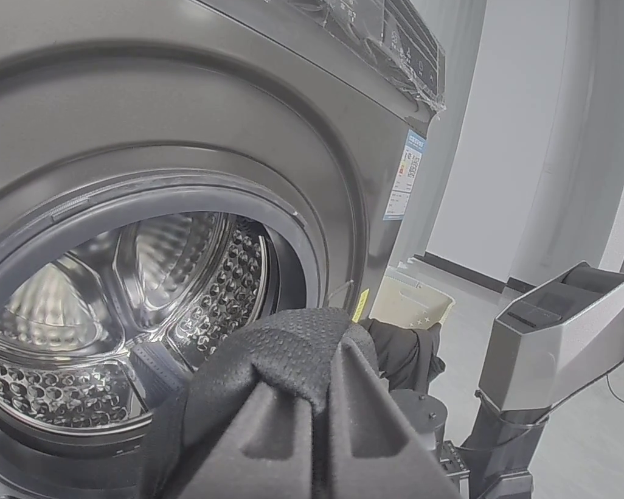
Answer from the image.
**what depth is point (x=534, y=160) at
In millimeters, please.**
Approx. 1993 mm.

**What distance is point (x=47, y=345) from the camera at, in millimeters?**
Approx. 405 mm.

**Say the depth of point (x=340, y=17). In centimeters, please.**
Approx. 17.8 cm.

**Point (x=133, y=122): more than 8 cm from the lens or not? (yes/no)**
Yes.

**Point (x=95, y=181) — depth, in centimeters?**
Approx. 13.6 cm.

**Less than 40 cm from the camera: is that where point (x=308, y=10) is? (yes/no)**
Yes.

